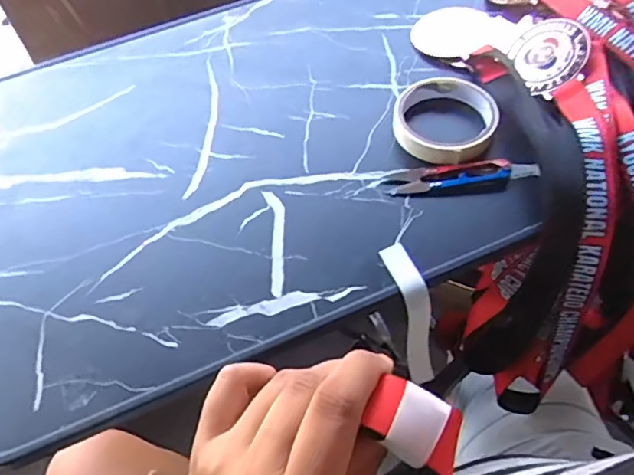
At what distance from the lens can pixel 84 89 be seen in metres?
0.547

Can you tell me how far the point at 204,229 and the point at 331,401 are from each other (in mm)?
276

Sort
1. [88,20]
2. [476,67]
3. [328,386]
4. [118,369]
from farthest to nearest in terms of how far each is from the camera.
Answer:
[88,20]
[476,67]
[118,369]
[328,386]

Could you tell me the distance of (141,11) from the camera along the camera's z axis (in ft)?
2.578

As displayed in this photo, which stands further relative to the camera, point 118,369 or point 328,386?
point 118,369

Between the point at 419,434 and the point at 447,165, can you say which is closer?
the point at 419,434

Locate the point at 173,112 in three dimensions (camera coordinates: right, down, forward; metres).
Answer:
(-0.136, -0.118, 0.524)

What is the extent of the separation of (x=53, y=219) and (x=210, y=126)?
158 mm

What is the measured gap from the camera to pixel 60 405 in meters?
0.372

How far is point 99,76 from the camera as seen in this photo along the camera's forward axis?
557 mm

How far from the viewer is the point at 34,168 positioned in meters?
0.497

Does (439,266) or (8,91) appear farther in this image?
(8,91)

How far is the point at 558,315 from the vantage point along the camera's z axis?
0.487 m

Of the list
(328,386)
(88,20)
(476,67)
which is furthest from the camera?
(88,20)

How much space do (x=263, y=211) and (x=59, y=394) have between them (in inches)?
7.82

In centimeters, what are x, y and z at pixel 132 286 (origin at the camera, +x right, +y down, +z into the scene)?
(-14.0, 3.7, 42.1)

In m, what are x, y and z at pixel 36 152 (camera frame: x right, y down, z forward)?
(-0.255, -0.077, 0.504)

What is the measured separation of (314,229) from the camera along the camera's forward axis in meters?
0.442

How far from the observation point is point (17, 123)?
20.48 inches

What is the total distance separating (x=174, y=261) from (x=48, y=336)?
0.103 metres

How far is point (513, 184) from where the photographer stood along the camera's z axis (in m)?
0.454

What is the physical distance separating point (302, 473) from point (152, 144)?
15.03 inches

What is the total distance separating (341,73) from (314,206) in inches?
6.44
